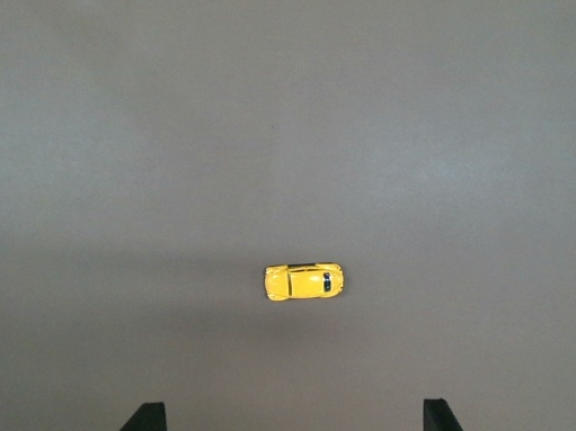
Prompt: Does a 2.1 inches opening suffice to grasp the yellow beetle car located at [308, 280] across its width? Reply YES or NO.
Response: YES.

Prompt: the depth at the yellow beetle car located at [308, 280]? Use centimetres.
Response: 56.9 centimetres.

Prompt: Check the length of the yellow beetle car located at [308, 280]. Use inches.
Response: 4.1 inches.

